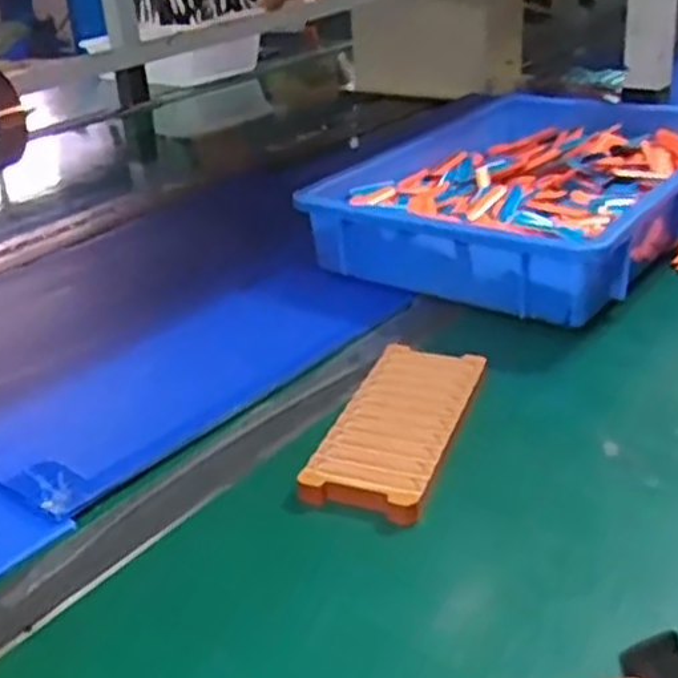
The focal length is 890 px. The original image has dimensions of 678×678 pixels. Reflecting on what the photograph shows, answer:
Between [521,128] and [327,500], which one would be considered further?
[521,128]

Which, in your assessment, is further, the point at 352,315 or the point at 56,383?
the point at 352,315

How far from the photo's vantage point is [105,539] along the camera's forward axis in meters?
0.513

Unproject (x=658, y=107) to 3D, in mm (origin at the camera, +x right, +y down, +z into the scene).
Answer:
(369, -269, 1040)

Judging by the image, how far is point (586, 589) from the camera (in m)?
0.481

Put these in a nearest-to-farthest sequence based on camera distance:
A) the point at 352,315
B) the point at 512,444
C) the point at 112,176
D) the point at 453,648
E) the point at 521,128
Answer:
1. the point at 453,648
2. the point at 512,444
3. the point at 352,315
4. the point at 521,128
5. the point at 112,176

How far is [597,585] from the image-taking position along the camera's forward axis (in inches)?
19.07

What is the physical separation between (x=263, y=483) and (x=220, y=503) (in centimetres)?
2.9

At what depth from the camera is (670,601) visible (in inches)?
19.05

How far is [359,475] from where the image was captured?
53.6cm

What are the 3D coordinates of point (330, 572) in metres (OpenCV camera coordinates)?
(-0.005, 0.124, 0.487)

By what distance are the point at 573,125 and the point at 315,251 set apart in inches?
15.99

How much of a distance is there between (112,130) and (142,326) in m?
0.944

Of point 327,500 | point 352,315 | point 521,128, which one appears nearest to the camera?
point 327,500

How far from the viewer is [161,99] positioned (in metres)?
1.723

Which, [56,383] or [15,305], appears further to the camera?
[15,305]

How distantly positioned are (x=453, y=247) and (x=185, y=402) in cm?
25.2

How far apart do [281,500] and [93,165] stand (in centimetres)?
121.1

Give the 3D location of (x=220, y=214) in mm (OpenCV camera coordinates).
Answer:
(-130, -136, 964)

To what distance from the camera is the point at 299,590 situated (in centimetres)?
47.6

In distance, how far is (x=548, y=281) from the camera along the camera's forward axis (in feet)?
2.267

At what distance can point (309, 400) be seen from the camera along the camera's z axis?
63.2 cm

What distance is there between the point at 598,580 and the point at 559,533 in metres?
0.033
